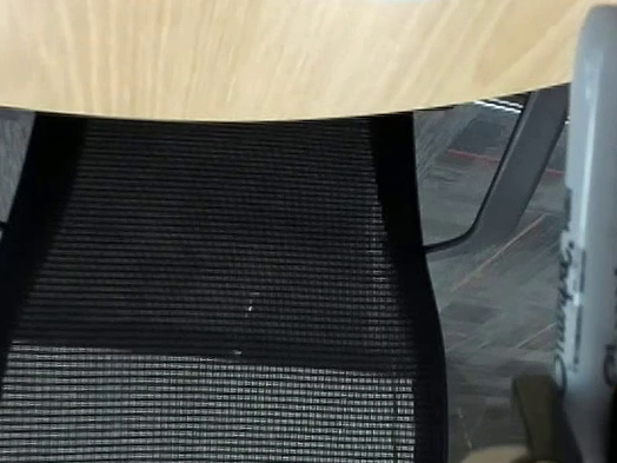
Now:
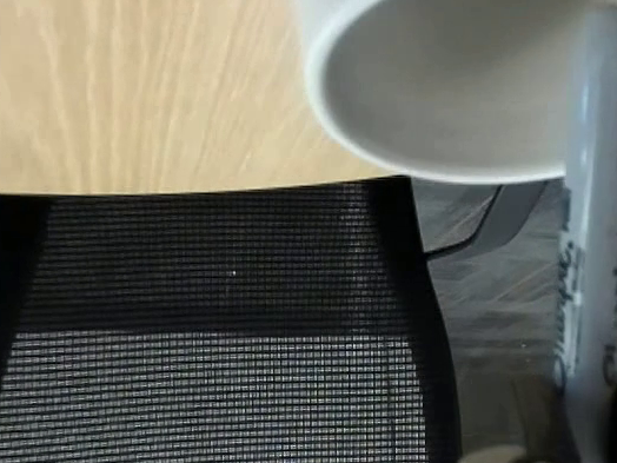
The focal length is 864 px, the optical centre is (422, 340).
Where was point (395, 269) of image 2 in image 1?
[396, 264]
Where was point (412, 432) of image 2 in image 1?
[402, 421]
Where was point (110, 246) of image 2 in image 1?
[126, 222]
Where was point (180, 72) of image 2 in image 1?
out of view
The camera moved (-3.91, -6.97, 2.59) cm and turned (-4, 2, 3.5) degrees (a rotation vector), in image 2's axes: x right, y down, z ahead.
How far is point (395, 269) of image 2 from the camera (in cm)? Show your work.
In image 1: (396, 264)
Lens distortion: small
Corrected for the turn = (396, 264) rotated by (4, -2, -3.5) degrees = (359, 205)
Shift in y = 205 - 269 = -64 px
Pixels from centre = 205 - 340 = -135 px
Depth = (focal length * move down - pixels from centre * move ahead) / shift = (864 * (-6.97) - (-135) * 2.59) / (-64) = (-6022.08 - (-349.65)) / (-64) = -5672.43 / (-64) = 88.6 cm
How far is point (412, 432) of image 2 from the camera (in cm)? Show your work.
In image 1: (402, 421)
Lens distortion: small
Corrected for the turn = (402, 421) rotated by (4, -2, -3.5) degrees = (375, 363)
Shift in y = 363 - 432 = -69 px
Pixels from centre = 363 - 340 = 23 px
Depth = (focal length * move down - pixels from centre * move ahead) / shift = (864 * (-6.97) - 23 * 2.59) / (-69) = (-6022.08 - 59.57) / (-69) = -6081.65 / (-69) = 88.1 cm
